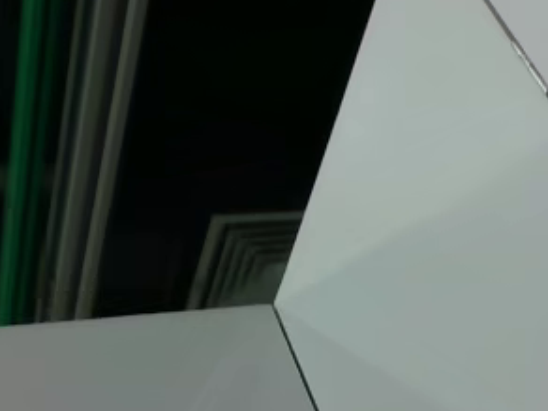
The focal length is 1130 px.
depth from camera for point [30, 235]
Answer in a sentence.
Measured from the camera, point [30, 235] is 267.7 cm away.
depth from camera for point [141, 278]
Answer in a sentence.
Measured from the camera, point [141, 278] is 295.9 cm away.
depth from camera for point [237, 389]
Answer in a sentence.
Measured from the camera, point [237, 389] is 92.2 cm away.
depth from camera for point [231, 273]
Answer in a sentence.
Measured from the camera, point [231, 273] is 307.6 cm away.
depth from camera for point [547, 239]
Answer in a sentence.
Measured from the camera, point [547, 239] is 62.5 cm away.
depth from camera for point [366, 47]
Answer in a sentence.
Measured from the camera, point [366, 47] is 82.0 cm away.
